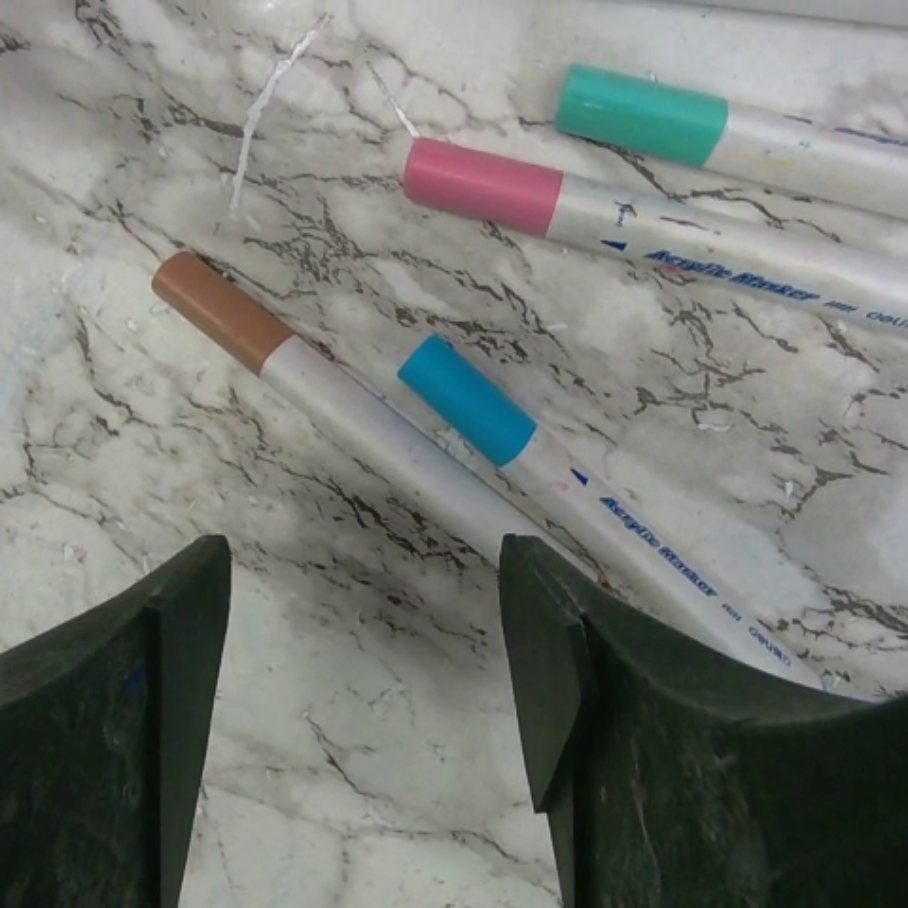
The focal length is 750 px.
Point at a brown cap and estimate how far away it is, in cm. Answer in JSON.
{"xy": [220, 311], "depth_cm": 16.0}
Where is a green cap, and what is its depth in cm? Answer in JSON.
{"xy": [642, 114], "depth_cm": 13.7}
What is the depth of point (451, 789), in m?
0.189
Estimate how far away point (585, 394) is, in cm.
16.1
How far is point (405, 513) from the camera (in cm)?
17.3
